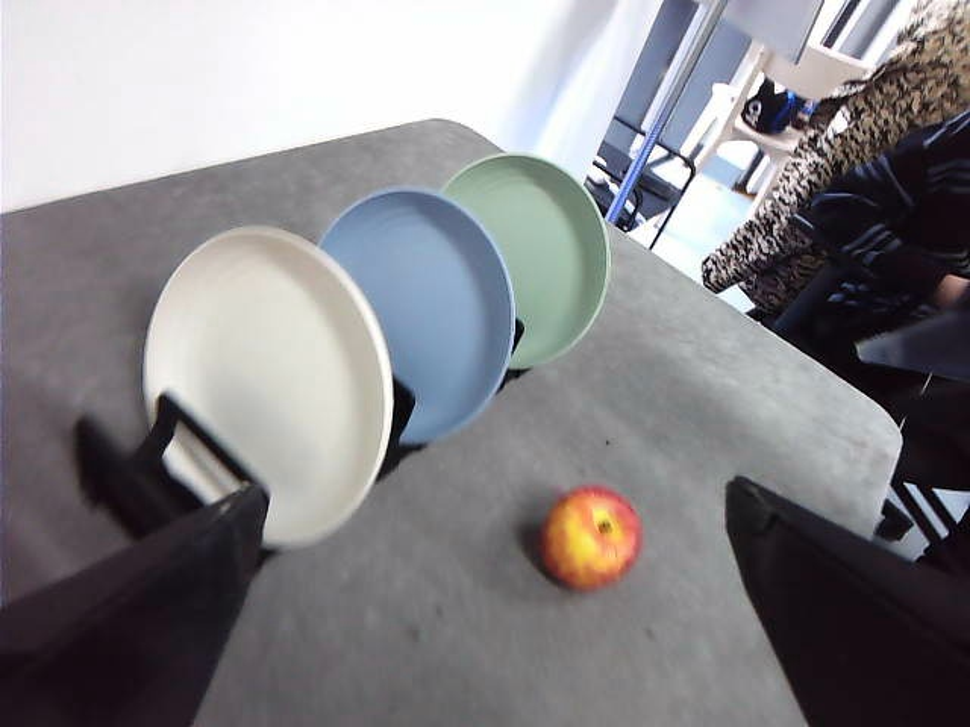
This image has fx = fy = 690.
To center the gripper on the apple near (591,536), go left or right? Right.
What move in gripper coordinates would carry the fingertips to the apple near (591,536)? Right by 7.0 cm / down by 22.1 cm / forward by 31.1 cm.
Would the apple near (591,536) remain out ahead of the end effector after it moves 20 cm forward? Yes.
